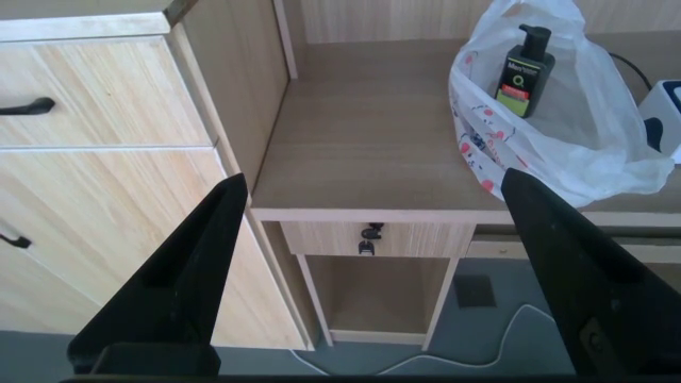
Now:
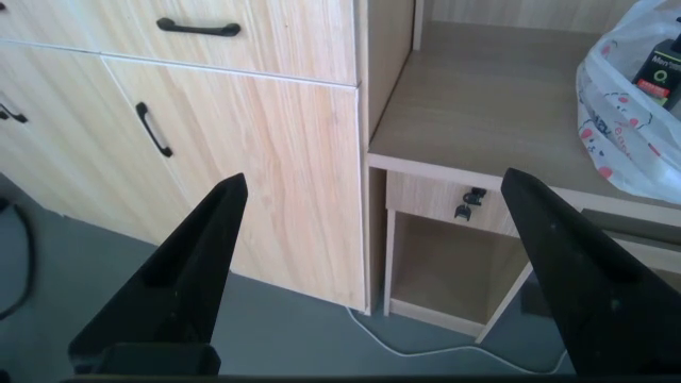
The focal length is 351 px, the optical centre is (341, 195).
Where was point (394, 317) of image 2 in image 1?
[339, 345]
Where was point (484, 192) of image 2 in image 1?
[381, 225]
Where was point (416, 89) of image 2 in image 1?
[297, 124]
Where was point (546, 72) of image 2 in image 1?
[423, 85]
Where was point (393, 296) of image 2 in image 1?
[331, 327]
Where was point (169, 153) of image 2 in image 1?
[26, 243]
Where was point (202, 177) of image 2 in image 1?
[77, 258]
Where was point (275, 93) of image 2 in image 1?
[125, 164]
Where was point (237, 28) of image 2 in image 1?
[50, 102]
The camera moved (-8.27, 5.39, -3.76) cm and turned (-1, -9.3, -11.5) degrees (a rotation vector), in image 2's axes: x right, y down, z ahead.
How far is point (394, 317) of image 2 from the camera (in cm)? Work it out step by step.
In image 1: (339, 345)
Lens distortion: small
Corrected for the turn = (339, 345) rotated by (1, 9.3, 11.5) degrees = (366, 341)
Shift in x = 366 − 394 = -28 px
Pixels from centre = 366 − 341 = 25 px
Depth = (focal length × move right − pixels from centre × move ahead) / shift = (351 × (-8.27) − 25 × (-3.76)) / (-28) = (-2902.77 − (-94)) / (-28) = -2808.77 / (-28) = 100.3 cm
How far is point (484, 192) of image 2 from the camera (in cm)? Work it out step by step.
In image 1: (381, 225)
Lens distortion: small
Corrected for the turn = (381, 225) rotated by (1, 9.3, 11.5) degrees = (433, 233)
Shift in x = 433 − 484 = -51 px
Pixels from centre = 433 − 341 = 92 px
Depth = (focal length × move right − pixels from centre × move ahead) / shift = (351 × (-8.27) − 92 × (-3.76)) / (-51) = (-2902.77 − (-345.92)) / (-51) = -2556.85 / (-51) = 50.1 cm
